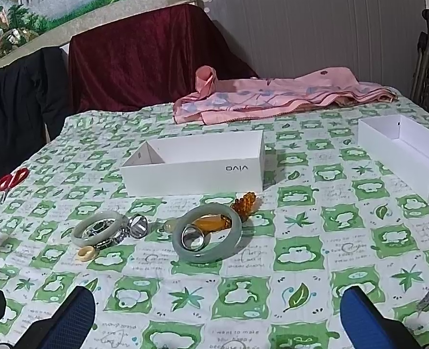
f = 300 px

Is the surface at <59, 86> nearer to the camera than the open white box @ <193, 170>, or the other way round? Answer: The open white box @ <193, 170>.
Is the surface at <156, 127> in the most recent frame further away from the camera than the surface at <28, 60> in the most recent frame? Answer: No.
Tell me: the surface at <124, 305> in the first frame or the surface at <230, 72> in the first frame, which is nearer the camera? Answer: The surface at <124, 305> in the first frame.
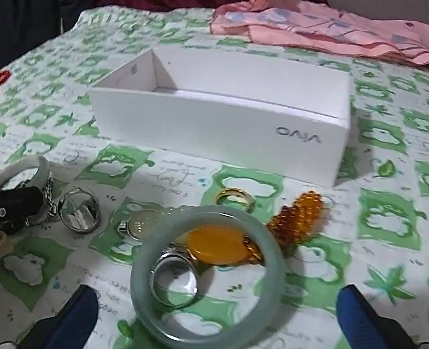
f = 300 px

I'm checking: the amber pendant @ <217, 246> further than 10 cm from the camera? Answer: Yes.
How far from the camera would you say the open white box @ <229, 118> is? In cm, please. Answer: About 17.7 cm.
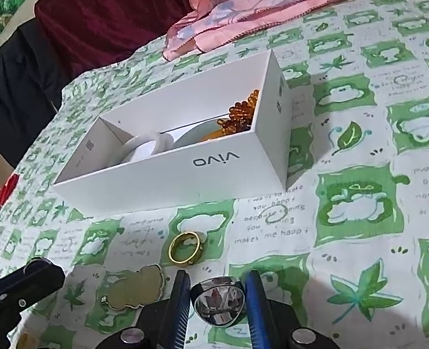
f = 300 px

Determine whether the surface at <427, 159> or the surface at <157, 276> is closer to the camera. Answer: The surface at <427, 159>.
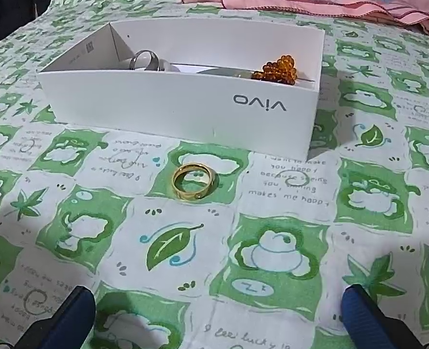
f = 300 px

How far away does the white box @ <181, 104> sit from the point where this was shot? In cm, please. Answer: About 15.8 cm.
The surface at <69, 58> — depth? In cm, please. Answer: About 20.1 cm.
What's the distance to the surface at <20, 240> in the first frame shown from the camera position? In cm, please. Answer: About 34.4 cm.
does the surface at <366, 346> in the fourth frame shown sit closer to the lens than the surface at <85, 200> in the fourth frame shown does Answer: Yes.
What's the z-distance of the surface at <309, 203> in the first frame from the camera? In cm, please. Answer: About 31.9 cm.
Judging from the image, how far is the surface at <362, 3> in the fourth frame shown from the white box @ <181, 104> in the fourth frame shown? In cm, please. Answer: About 34.7 cm.
